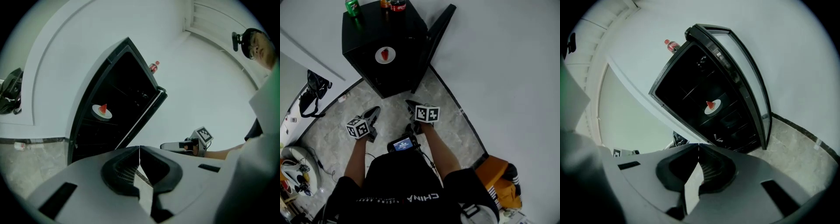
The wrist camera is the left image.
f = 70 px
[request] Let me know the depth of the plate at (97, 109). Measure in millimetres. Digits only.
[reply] 411
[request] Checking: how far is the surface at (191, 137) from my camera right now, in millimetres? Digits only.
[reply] 220
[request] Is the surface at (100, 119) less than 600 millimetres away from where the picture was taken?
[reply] yes
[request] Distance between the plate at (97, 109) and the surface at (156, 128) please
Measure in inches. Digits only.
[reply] 27
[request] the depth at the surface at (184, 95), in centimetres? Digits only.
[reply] 71
